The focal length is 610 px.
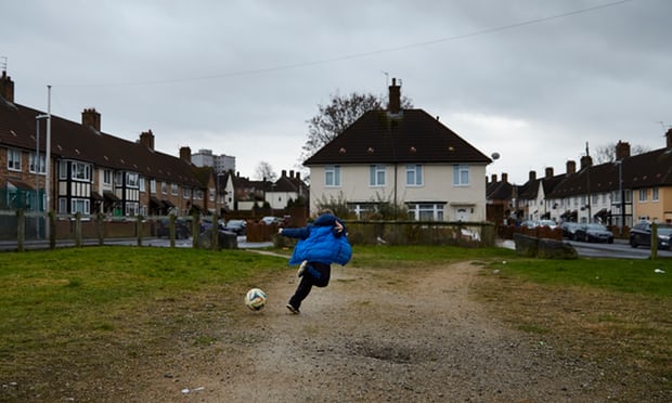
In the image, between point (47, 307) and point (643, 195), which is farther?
point (643, 195)

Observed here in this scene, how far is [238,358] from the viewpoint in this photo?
19.8ft

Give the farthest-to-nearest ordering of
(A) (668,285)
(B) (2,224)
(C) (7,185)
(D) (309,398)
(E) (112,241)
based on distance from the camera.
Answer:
1. (C) (7,185)
2. (E) (112,241)
3. (B) (2,224)
4. (A) (668,285)
5. (D) (309,398)

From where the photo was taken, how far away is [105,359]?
19.2ft

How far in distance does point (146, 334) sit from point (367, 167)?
38869 millimetres

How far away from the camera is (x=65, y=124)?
2080 inches

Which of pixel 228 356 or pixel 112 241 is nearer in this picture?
pixel 228 356

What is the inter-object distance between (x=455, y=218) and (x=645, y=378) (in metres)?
40.0

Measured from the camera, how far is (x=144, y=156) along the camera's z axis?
215 ft

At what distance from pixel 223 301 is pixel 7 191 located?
92.0 feet

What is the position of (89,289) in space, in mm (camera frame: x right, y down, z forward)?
(-4128, 1479, 10289)

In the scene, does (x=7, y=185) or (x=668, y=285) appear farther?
(x=7, y=185)

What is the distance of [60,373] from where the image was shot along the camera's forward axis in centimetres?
530

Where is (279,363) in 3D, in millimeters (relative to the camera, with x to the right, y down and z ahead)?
(-539, 1534, 5820)

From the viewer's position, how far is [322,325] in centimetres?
790

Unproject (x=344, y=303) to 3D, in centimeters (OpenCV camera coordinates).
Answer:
(13, 166, 995)

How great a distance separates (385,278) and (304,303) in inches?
195

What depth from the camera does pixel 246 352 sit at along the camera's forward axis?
20.6ft

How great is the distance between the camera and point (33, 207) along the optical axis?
1489 inches

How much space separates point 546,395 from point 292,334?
3237 millimetres

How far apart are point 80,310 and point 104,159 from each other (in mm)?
48225

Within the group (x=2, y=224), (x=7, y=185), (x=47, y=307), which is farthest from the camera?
(x=7, y=185)

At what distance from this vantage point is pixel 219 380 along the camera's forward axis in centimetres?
522
